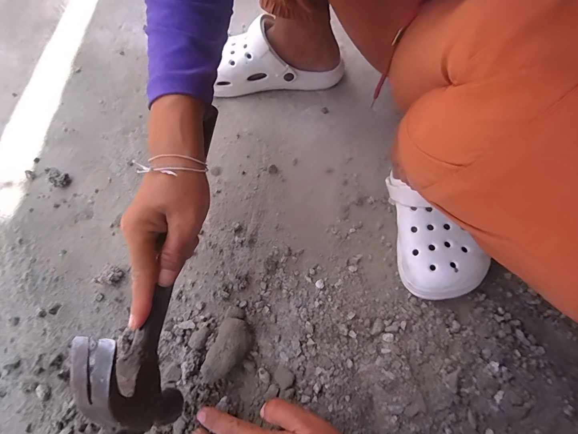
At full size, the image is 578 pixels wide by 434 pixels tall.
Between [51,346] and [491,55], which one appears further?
[51,346]

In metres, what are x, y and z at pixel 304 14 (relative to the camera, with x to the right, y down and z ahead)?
(0.020, -0.268, 0.422)

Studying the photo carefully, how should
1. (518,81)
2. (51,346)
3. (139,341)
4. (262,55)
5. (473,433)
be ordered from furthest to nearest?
(262,55)
(51,346)
(473,433)
(139,341)
(518,81)

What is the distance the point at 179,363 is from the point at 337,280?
0.653 feet

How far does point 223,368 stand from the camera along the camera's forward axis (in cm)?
31.3

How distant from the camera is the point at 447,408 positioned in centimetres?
33.0

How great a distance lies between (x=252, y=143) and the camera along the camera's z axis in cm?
47.4

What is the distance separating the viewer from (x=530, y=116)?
0.317 feet

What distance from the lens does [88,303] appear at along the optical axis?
37.1 centimetres

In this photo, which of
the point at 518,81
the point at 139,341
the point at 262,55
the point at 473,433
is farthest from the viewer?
the point at 262,55

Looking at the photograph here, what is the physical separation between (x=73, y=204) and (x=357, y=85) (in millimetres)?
467

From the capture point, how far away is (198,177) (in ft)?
0.902

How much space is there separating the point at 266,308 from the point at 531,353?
29.2 cm

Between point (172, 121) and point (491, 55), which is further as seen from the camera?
point (172, 121)

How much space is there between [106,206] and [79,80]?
0.249 metres

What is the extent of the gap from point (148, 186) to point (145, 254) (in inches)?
2.24

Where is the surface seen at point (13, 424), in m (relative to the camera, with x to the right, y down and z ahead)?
(-0.276, 0.207, 0.319)

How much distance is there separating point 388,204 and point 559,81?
14.08 inches

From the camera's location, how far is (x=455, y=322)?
1.206 feet

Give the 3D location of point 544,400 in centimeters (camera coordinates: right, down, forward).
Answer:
(25.5, 18.2, 31.8)

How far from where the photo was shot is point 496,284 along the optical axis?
39.6 cm

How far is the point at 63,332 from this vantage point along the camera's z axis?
1.172 feet
